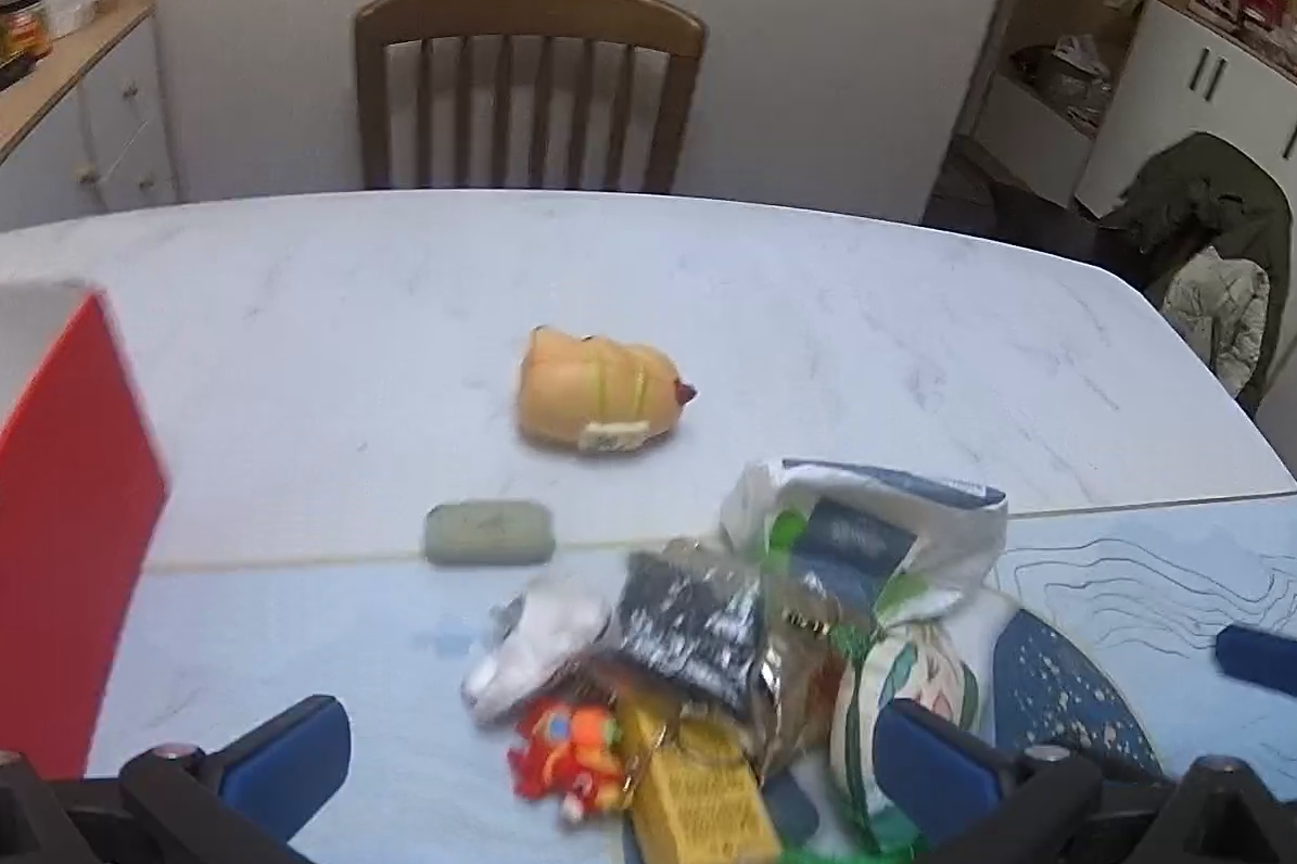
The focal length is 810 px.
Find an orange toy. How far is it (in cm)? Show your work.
Location: (570, 748)
Opposite edges: (509, 769), (618, 748)
Apparent span = sqrt((618 - 509)^2 + (769 - 748)^2) = 111 px
Physical span ≈ 3.5 cm
Depth = focal length * physical span / apparent span = 810 * 3.5 / 111 = 25.5 cm
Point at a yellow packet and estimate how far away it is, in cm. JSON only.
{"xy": [706, 818], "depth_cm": 21.5}
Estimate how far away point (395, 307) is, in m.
0.384
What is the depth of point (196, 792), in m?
0.078
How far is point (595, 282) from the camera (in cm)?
41.1
